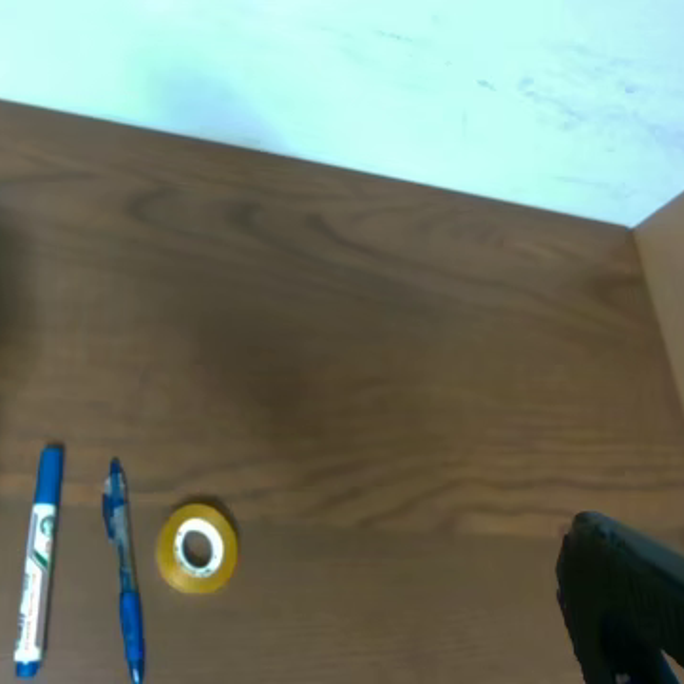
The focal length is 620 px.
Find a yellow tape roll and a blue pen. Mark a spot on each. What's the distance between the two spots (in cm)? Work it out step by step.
Yellow tape roll: at (194, 578), depth ≈ 41.0 cm
Blue pen: at (114, 485), depth ≈ 43.3 cm
Difference across the image ≈ 8.1 cm
Depth difference = 43.3 − 41.0 = 2.3 cm
Distance = √(difference across the image² + depth difference²) = √(8.1² + 2.3²) = 8.4 cm
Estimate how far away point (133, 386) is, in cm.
47.1
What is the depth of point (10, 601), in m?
0.39
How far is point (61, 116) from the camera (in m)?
0.56
